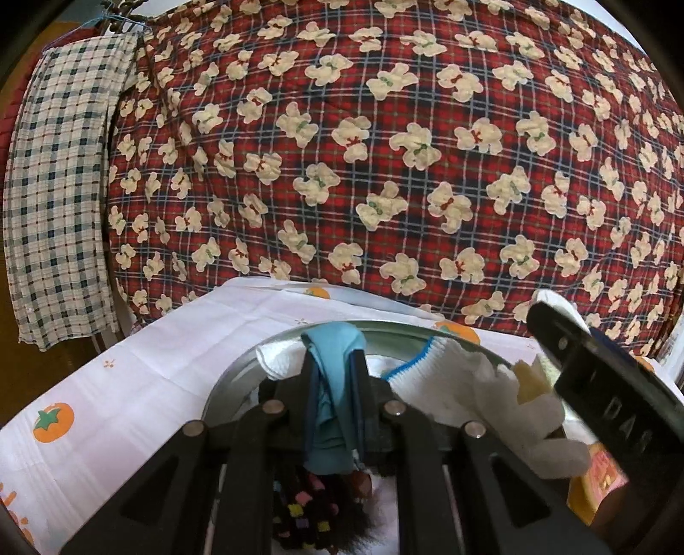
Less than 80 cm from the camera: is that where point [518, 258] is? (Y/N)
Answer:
Y
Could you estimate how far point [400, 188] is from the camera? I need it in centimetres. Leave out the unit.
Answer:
35.8
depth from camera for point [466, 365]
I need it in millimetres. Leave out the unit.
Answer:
143
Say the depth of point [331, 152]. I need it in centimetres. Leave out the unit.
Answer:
36.3
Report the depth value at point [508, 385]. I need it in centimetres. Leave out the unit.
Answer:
11.3
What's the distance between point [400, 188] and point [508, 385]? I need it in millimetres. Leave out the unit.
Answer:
320
